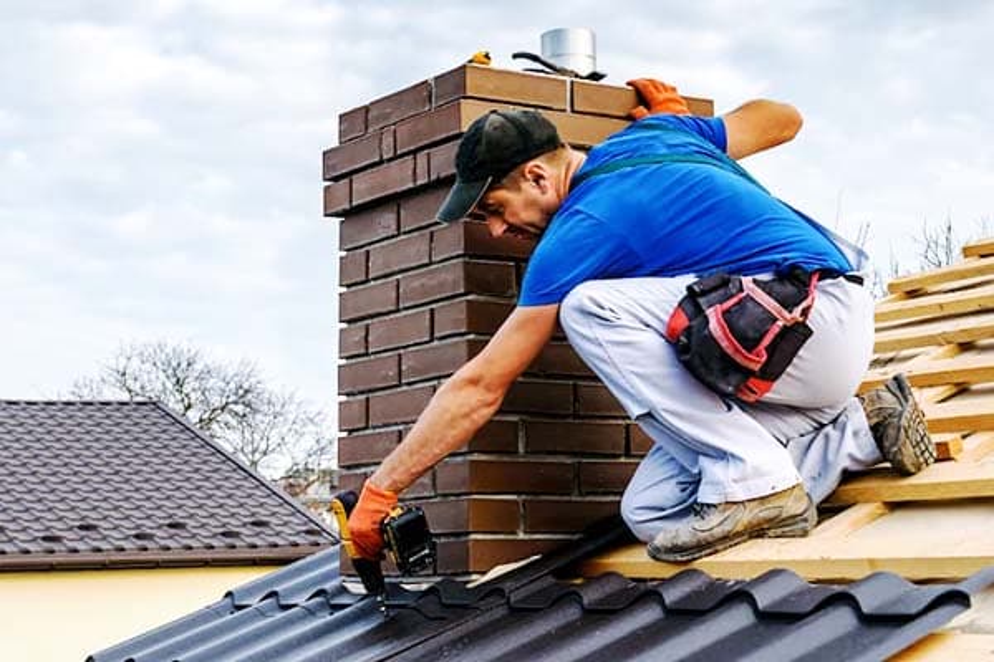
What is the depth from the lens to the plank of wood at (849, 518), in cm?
438.3
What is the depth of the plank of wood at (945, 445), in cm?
460.5
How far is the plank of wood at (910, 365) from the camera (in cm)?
573.0
